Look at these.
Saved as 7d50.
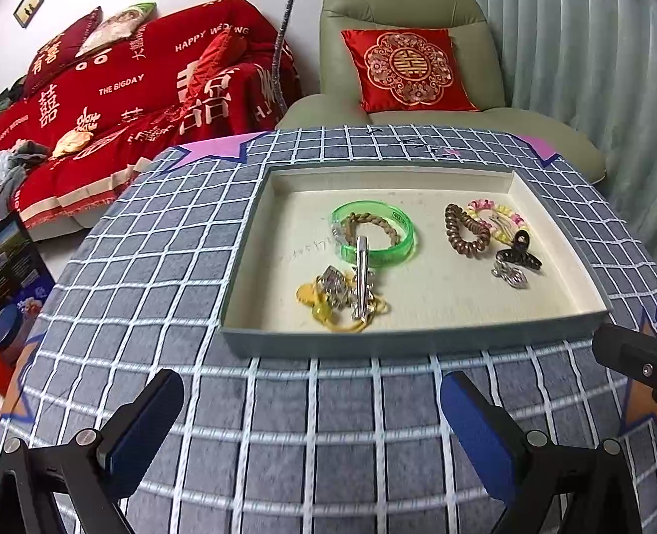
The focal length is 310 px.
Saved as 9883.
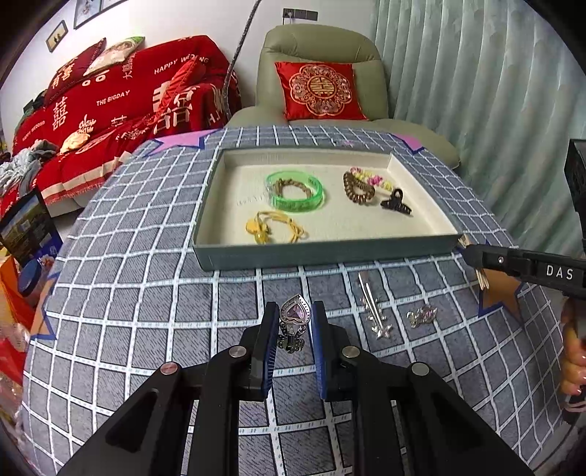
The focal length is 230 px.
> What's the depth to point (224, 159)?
Relative to the camera, point (224, 159) sits at a depth of 32.0 centimetres.
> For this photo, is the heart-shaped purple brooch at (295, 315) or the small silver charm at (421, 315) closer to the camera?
Between the heart-shaped purple brooch at (295, 315) and the small silver charm at (421, 315), the one more in the foreground is the heart-shaped purple brooch.
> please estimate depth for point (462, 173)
Seen from the camera, point (462, 173) lies at a depth of 76.5 centimetres.
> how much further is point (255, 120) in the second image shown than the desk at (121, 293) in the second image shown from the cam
The extra depth of point (255, 120) in the second image shown over the desk at (121, 293) in the second image shown is 52.3 centimetres.
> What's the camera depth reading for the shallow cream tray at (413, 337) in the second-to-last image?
Looking through the camera, the shallow cream tray at (413, 337) in the second-to-last image is about 17.0 centimetres away.
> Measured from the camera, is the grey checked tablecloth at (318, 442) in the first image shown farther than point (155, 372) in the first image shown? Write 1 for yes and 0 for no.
0
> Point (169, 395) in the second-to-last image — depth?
The camera sees point (169, 395) in the second-to-last image at a depth of 8.7 centimetres.
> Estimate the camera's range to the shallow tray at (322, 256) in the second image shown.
Relative to the camera, the shallow tray at (322, 256) in the second image shown sits at a depth of 20.5 centimetres.
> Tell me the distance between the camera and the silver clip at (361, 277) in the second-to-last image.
The camera sees the silver clip at (361, 277) in the second-to-last image at a depth of 22.2 centimetres.
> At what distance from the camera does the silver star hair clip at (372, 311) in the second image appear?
As far as I can tell, the silver star hair clip at (372, 311) in the second image is 17.9 centimetres from the camera.
